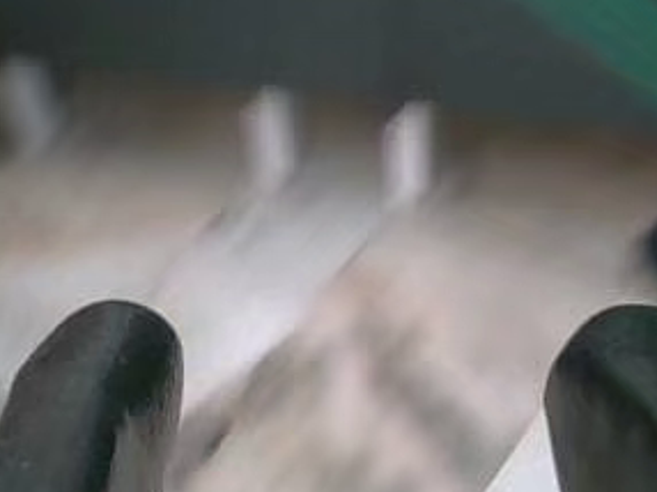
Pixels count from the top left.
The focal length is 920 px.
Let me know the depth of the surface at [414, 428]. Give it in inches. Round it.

Roughly 39 in from the viewpoint.

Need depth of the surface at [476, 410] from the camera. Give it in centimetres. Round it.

Its depth is about 100 cm.

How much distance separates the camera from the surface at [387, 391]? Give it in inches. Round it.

Somewhere near 40 in.

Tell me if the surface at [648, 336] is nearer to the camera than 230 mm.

Yes.

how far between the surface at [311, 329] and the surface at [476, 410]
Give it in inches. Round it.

I get 9 in.

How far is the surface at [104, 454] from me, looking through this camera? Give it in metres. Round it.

0.07 m from the camera.

